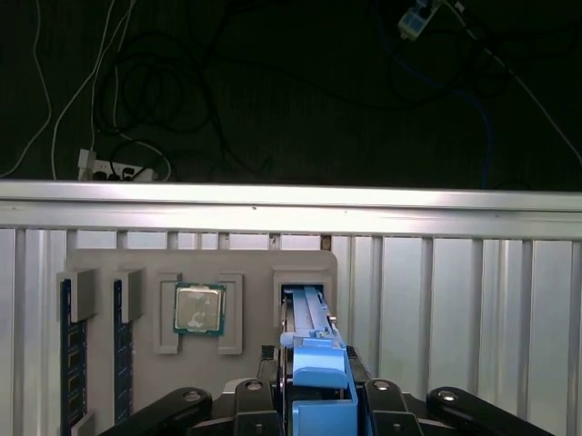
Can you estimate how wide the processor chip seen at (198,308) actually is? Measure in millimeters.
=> Around 36 mm.
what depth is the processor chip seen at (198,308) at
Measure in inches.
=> Around 10.2 in.
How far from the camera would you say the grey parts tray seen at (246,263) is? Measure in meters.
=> Around 0.273 m.
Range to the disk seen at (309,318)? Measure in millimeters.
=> Around 181 mm.
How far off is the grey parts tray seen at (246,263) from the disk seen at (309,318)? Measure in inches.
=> Around 4.0 in.
